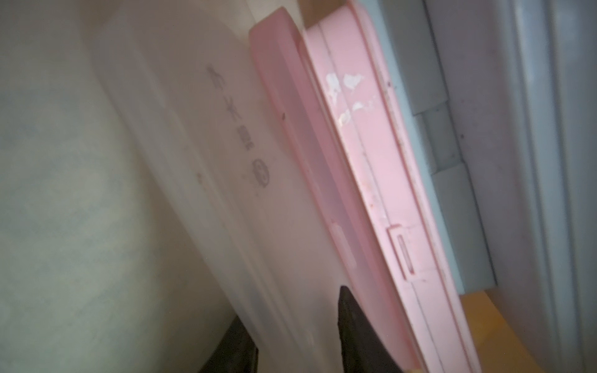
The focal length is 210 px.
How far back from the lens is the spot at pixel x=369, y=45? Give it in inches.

About 3.0 in from the camera.

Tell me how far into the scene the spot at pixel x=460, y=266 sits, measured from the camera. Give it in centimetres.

I'd estimate 12.7 cm.

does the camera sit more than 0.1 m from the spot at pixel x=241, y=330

no

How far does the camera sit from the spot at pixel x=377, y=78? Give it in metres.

Estimated at 0.078 m.

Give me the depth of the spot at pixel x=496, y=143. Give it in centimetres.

The spot at pixel x=496, y=143 sits about 8.2 cm away.

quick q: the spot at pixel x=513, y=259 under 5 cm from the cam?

no

